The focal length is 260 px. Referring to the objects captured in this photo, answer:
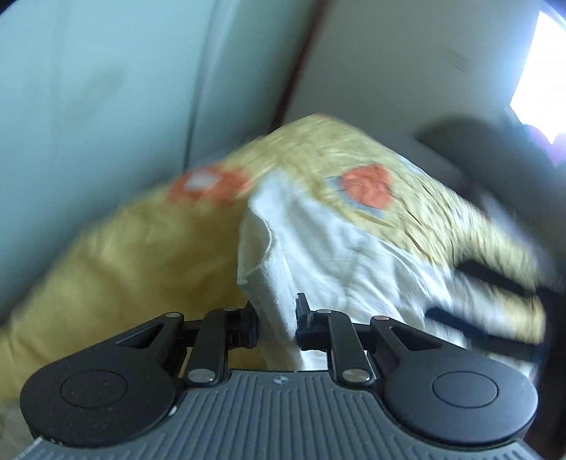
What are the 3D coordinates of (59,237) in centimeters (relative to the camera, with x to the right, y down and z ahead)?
(-50.0, 0.3, 44.5)

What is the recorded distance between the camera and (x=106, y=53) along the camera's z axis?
334 millimetres

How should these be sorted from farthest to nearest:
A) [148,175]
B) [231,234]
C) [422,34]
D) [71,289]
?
[422,34], [148,175], [231,234], [71,289]

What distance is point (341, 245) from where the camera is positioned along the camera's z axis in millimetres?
259

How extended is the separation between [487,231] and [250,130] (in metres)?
1.169

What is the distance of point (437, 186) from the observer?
0.613 m

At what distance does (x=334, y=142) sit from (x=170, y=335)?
53.7 cm

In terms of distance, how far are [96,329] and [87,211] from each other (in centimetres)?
51.7

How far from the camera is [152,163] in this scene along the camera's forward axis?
68.4 centimetres

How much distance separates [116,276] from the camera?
17.3cm

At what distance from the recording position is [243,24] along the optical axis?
0.689 m

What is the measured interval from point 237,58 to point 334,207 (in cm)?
80.4

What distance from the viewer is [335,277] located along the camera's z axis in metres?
0.238

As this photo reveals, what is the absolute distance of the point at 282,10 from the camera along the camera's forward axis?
0.841 metres

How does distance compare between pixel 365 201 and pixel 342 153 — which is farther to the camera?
pixel 342 153

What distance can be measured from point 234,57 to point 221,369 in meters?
0.995

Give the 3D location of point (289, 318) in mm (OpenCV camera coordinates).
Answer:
(4, 33, 102)

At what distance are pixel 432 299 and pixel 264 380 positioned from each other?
0.254 metres

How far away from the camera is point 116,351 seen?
0.206 feet

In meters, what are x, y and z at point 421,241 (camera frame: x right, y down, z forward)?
(0.217, 0.008, 0.363)

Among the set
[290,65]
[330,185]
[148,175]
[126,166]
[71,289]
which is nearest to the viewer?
[71,289]

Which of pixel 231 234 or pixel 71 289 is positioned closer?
pixel 71 289

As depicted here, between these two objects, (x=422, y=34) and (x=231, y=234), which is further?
(x=422, y=34)
